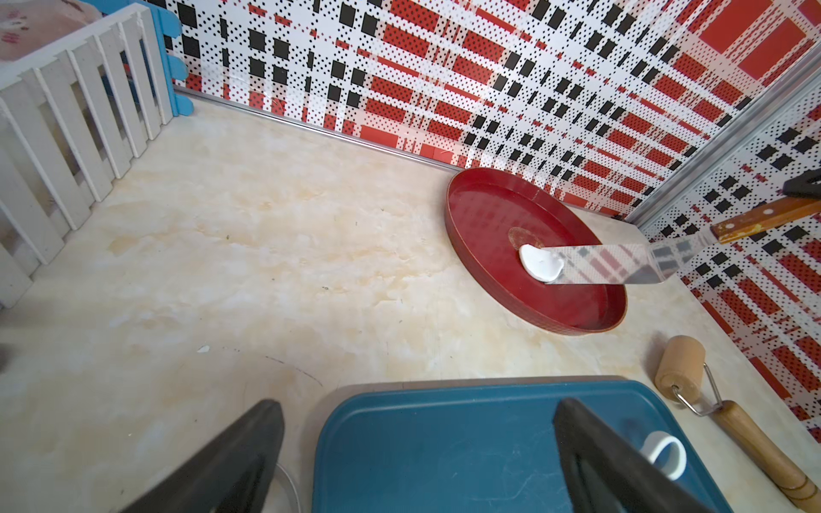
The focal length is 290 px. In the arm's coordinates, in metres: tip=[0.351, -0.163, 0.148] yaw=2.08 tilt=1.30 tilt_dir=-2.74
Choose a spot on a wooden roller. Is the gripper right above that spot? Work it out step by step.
Wooden roller: at (682, 360)
Spot straight below the gripper: (338, 491)
Error right in the image: about 0.391 m
Error up in the image: about 0.137 m
Image right, in the arm's axes = (cos(yaw), sin(yaw)) = (cos(2.08), sin(2.08)) = (-0.487, 0.873)
Image up, in the arm's axes = (-sin(yaw), cos(yaw)) = (-0.873, -0.487)
Move = error right * image right + error up * image up = 0.391 * (-0.487, 0.873) + 0.137 * (-0.873, -0.487) = (-0.310, 0.275) m
Goal = tip + move = (0.351, -0.163) + (-0.310, 0.275) = (0.041, 0.112) m
Distance to move = sqrt((-0.310)^2 + 0.275^2) = 0.414 m
Lined up (within 0.02 m)? 0.414 >= 0.02, so no
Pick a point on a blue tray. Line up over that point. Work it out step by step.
Blue tray: at (443, 449)
Spot straight below the gripper: (338, 491)
Error right in the image: about 0.072 m
Error up in the image: about 0.027 m
Image right, in the arm's axes = (cos(yaw), sin(yaw)) = (cos(2.08), sin(2.08)) = (-0.487, 0.873)
Image up, in the arm's axes = (-sin(yaw), cos(yaw)) = (-0.873, -0.487)
Move = error right * image right + error up * image up = 0.072 * (-0.487, 0.873) + 0.027 * (-0.873, -0.487) = (-0.059, 0.050) m
Goal = tip + move = (0.351, -0.163) + (-0.059, 0.050) = (0.292, -0.113) m
Distance to move = sqrt((-0.059)^2 + 0.050^2) = 0.077 m
Lined up before the move (within 0.02 m)? 0.077 >= 0.02, so no
